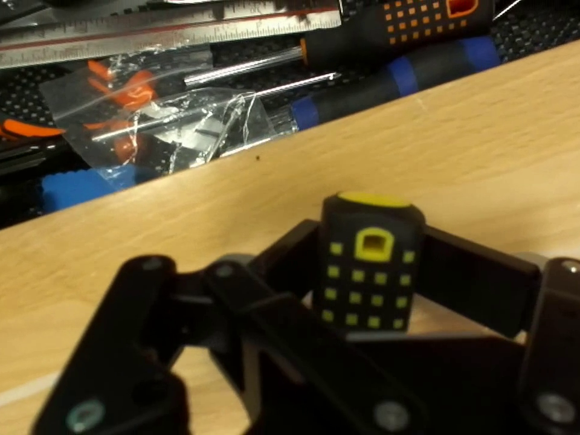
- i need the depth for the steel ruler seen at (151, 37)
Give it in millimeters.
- About 296 millimetres
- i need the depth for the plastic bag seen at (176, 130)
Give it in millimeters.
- About 296 millimetres
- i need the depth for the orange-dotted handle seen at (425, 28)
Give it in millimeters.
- About 275 millimetres
